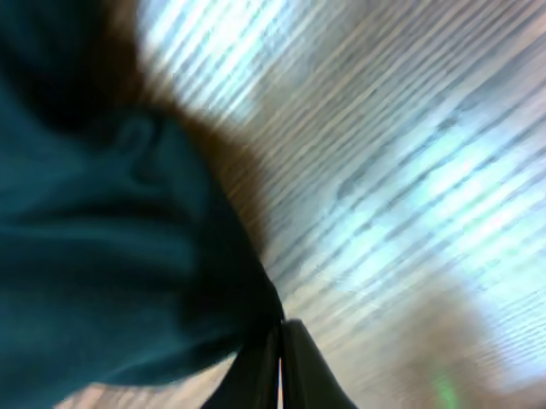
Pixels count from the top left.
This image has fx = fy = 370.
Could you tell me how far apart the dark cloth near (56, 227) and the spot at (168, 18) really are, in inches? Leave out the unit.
3.9
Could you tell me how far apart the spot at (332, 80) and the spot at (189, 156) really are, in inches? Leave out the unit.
2.4
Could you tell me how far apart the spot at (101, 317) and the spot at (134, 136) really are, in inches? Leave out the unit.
3.6
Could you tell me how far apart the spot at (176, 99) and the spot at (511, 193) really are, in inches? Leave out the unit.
5.3
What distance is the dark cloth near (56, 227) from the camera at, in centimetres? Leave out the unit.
15.7
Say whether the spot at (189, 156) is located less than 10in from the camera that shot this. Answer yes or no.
yes
